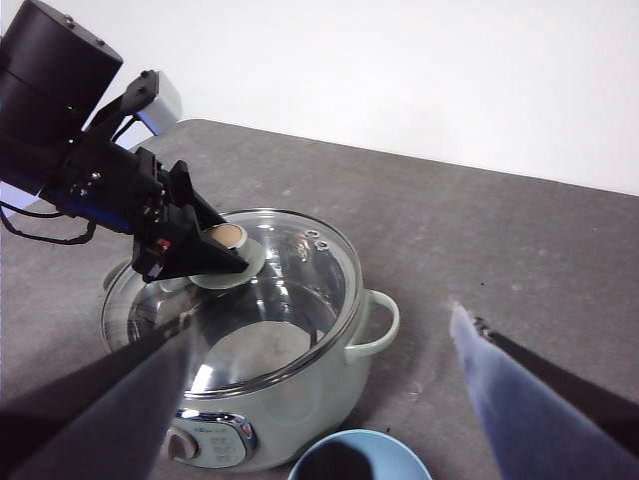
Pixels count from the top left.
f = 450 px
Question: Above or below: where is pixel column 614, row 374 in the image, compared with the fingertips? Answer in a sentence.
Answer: In the image, pixel column 614, row 374 is below the fingertips.

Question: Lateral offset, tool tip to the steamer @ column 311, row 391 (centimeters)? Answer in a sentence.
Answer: The lateral offset of the steamer @ column 311, row 391 from the gripper fingertips is 1.3 cm to the left.

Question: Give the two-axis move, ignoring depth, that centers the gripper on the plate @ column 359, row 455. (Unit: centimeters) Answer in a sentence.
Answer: For a straight-on approach to the plate @ column 359, row 455, shift the end effector 2.8 cm to the right and 24.2 cm down.

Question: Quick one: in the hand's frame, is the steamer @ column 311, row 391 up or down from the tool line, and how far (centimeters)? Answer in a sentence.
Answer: In the gripper frame, the vertical correction needed to align with the steamer @ column 311, row 391 is 17.5 cm down.

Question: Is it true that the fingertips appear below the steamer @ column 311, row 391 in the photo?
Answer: No.

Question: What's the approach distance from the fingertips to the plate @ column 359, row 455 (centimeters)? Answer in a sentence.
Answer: Projected onto the approach axis, the distance from the fingertips to the plate @ column 359, row 455 comes to 17.9 cm.

